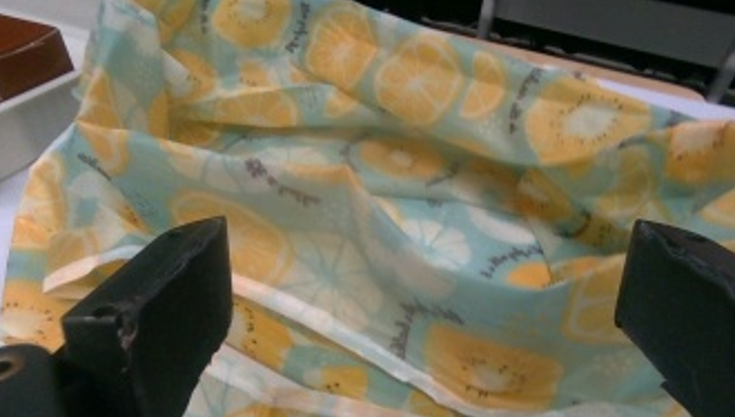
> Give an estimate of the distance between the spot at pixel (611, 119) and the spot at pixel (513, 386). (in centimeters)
11.4 cm
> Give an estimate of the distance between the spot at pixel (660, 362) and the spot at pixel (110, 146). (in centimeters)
16.5 cm
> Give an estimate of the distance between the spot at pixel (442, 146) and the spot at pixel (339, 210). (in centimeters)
11.8 cm
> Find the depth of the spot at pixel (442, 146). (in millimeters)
256 mm
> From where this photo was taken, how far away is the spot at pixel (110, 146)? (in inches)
6.4 in
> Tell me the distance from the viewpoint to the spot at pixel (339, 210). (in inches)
6.1 in
